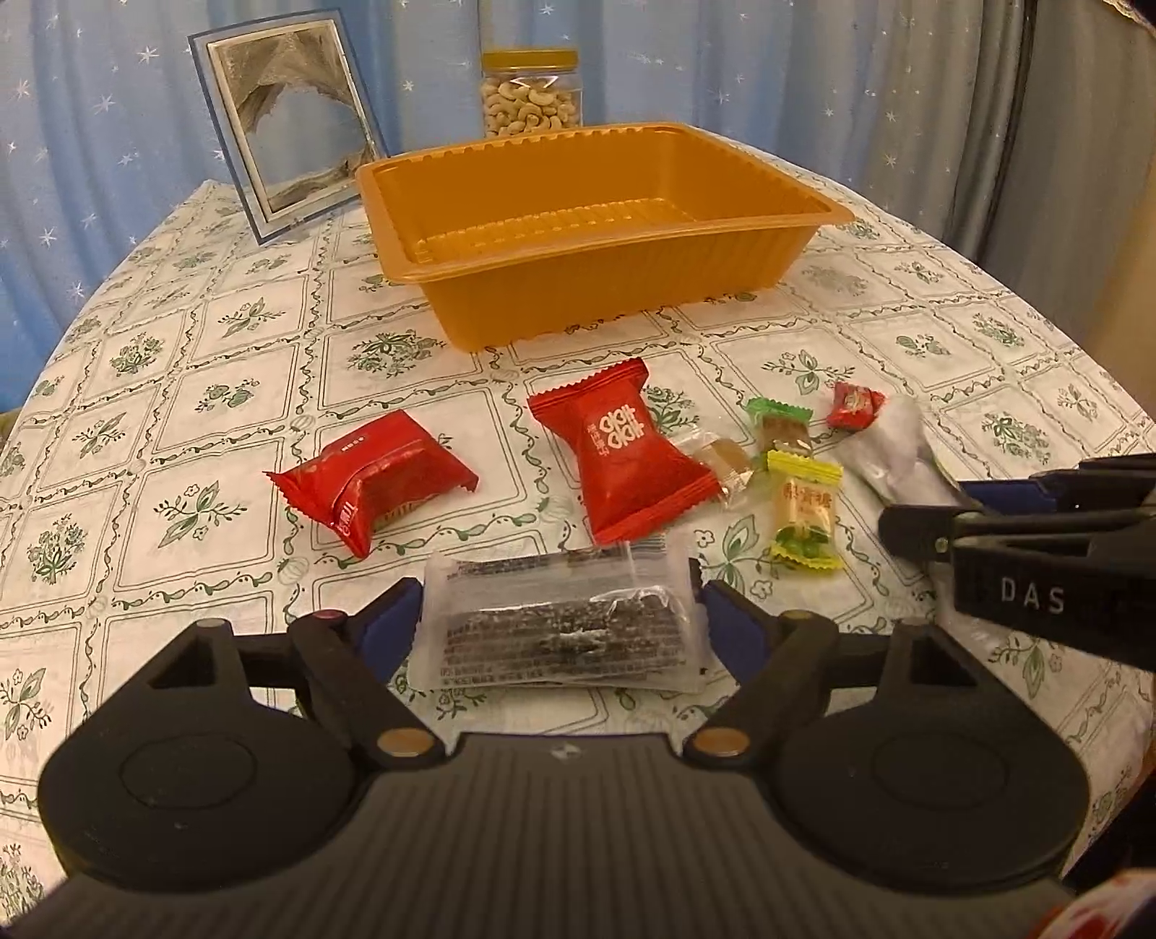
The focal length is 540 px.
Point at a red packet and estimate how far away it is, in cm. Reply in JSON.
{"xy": [640, 484], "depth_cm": 18.3}
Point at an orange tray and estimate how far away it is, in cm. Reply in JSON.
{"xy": [587, 256], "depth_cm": 23.8}
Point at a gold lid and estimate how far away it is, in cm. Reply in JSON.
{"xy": [499, 60], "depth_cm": 39.2}
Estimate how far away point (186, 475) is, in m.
0.21
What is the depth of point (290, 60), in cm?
34.8
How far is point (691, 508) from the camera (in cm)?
19.6
